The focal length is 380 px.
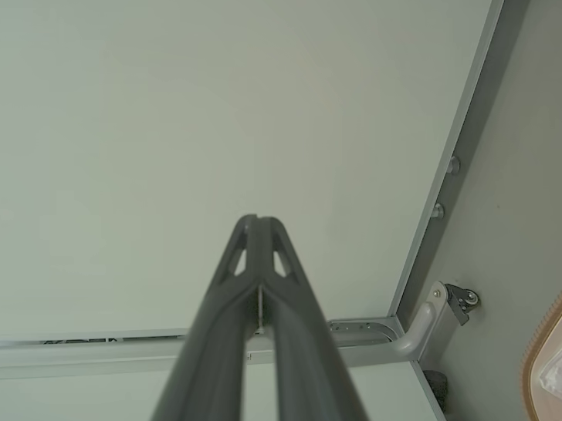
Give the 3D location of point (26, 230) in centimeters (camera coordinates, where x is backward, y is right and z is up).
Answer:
(-66.9, -47.7, -3.8)

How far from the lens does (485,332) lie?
0.74 meters

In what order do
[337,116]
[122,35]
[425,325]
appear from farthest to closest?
[425,325], [337,116], [122,35]

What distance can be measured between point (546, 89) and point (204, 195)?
56.8cm

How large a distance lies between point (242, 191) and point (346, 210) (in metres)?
0.21

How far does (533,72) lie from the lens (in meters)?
0.60

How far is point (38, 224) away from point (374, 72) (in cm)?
65.3

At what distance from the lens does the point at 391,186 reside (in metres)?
0.74

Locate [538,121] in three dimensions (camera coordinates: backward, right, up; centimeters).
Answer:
(-59.9, 39.3, 13.7)

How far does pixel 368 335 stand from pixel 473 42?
0.66 metres

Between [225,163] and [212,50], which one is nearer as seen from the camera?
[212,50]

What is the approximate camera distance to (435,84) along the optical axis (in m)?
0.64

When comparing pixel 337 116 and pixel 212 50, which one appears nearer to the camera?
pixel 212 50

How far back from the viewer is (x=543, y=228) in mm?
602

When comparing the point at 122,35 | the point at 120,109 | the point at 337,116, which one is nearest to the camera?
the point at 122,35

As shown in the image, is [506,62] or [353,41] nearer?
[353,41]

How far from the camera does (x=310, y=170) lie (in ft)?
2.29

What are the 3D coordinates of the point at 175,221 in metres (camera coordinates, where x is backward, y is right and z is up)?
(-0.714, -0.202, -0.022)

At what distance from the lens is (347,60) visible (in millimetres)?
594

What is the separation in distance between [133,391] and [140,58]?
602 mm

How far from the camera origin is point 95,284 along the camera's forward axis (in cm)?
76.7

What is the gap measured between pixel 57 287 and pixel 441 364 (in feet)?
2.79

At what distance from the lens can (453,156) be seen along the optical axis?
2.569 feet
